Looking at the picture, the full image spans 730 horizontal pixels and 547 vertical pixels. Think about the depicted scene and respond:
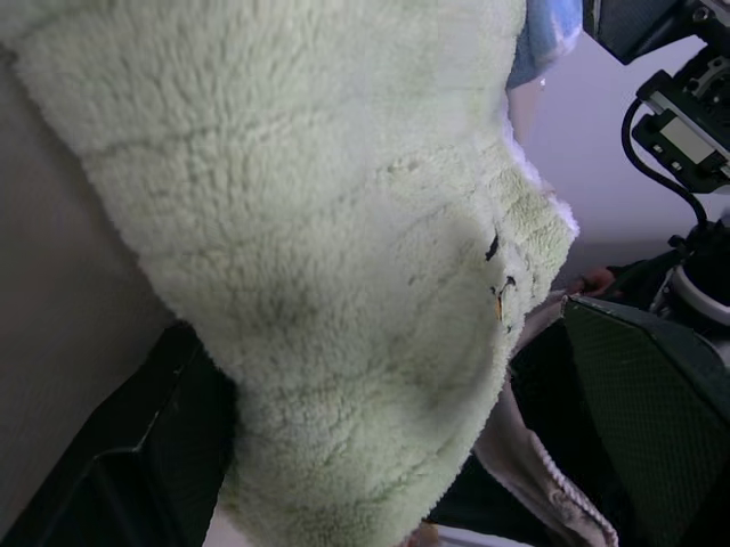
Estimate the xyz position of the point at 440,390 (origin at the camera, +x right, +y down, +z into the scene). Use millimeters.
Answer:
(14, 22, 86)

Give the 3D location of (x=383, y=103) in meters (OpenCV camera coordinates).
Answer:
(0.003, -0.029, 0.074)

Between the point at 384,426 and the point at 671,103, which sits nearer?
the point at 384,426

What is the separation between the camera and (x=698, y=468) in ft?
0.202

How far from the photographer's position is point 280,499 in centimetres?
7.5

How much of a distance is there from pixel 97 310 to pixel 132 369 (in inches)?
0.44

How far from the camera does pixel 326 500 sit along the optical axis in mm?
73

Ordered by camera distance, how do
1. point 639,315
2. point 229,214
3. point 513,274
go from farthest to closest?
1. point 513,274
2. point 639,315
3. point 229,214

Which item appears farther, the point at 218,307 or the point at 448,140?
the point at 448,140

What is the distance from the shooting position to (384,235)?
7.5cm

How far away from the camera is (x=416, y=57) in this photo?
0.258 ft

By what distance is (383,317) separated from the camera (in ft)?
0.239

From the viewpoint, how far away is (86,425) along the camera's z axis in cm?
6.0

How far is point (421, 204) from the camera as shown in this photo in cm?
8.9

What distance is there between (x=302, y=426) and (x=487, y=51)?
0.094 m

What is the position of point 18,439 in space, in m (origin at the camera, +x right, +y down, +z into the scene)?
(-0.057, 0.027, 0.073)

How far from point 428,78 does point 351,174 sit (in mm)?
33

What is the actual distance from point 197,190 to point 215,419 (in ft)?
0.117

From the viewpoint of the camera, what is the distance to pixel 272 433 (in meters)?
0.070

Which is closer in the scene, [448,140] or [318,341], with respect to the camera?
[318,341]

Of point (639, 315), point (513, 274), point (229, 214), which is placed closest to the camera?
point (229, 214)

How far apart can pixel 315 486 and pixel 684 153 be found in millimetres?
169

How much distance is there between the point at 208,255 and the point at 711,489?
7.5cm
